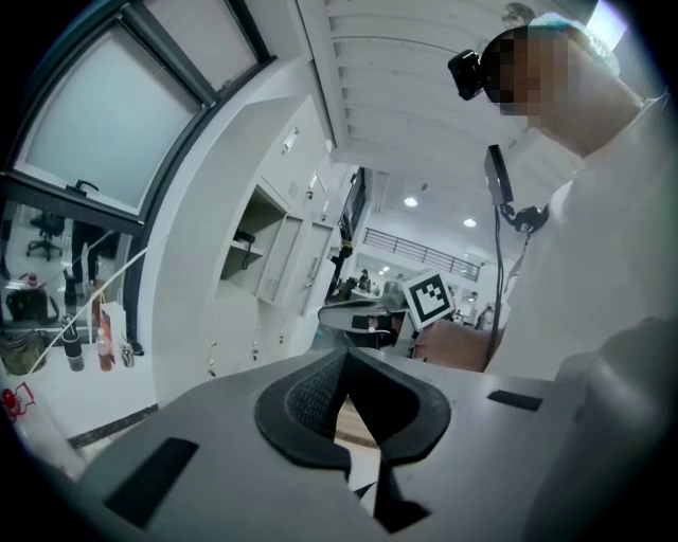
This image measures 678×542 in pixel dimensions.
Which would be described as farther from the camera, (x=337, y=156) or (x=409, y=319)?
(x=337, y=156)

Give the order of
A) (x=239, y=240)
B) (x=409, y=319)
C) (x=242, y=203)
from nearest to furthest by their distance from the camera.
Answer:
(x=409, y=319) < (x=242, y=203) < (x=239, y=240)

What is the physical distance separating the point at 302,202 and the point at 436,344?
2.713 ft

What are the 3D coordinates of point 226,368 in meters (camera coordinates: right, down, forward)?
(-0.513, 0.441, 0.554)

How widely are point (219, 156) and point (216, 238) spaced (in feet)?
1.315

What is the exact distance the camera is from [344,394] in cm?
9.4

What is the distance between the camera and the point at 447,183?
5.644 ft

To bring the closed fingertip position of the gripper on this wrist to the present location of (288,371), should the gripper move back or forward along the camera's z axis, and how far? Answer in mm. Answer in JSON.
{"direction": "back", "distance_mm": 37}

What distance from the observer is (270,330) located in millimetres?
877

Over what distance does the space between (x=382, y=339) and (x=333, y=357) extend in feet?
0.513

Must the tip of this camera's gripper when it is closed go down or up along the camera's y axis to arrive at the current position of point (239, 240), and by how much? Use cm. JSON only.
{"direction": "up", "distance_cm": 17.5}

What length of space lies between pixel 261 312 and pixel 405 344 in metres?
0.743

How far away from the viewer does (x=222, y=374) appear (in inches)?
21.17

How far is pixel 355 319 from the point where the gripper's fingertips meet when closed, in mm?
108

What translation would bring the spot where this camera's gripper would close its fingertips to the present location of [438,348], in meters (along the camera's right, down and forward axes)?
(0.141, 0.068, 0.101)

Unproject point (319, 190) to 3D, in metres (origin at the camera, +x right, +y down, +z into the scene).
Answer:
(-0.135, -0.493, 0.913)

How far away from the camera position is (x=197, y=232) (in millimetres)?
452

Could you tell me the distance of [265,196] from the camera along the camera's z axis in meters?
0.554

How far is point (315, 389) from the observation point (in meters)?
0.071

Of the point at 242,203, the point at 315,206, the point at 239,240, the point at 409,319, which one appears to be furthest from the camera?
the point at 315,206

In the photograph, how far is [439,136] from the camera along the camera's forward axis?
4.079ft

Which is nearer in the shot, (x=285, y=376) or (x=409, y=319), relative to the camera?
(x=285, y=376)

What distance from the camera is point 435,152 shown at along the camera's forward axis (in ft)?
4.831

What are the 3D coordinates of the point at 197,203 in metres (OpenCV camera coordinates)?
(-0.559, -0.260, 0.471)

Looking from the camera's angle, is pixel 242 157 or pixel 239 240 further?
pixel 239 240

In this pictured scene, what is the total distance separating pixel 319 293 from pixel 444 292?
137.4 cm

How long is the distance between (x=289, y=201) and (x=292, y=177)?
11.1 cm
